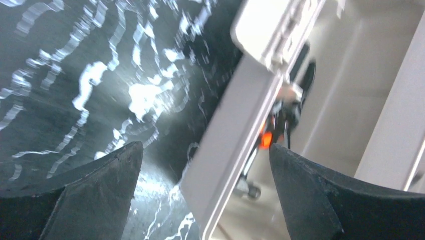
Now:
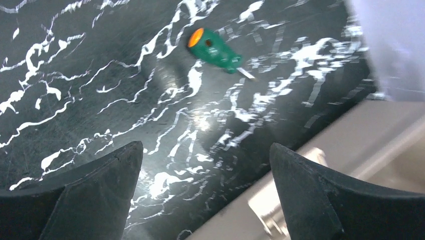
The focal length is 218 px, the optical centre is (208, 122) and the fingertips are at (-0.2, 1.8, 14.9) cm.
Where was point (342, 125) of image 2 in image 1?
out of view
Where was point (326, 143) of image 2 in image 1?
out of view
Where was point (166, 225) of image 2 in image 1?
[169, 148]
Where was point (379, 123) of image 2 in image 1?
out of view
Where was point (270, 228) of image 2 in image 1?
[271, 61]
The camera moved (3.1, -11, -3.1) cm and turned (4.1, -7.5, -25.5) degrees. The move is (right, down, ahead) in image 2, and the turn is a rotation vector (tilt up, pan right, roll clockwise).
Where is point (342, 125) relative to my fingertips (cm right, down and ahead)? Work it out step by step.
Same point in image 1: out of view, so can't triangulate
Depth ≈ 30.5 cm
Right of the camera ≈ 19.0 cm
Down from the camera ≈ 0.4 cm
Offset = (right, down, depth) − fingertips = (19.0, 0.4, 30.5) − (-0.2, 1.8, 14.9) = (19.2, -1.4, 15.6) cm
Between the fingers? no
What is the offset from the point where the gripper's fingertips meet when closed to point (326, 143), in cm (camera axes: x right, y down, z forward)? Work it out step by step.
Same point in image 1: out of view, so can't triangulate
Depth ≈ 29.3 cm
Right of the camera ≈ 16.1 cm
Down from the camera ≈ 2.9 cm
Offset = (right, down, depth) − fingertips = (16.1, 2.9, 29.3) − (-0.2, 1.8, 14.9) = (16.3, 1.1, 14.4) cm
Between the fingers? no
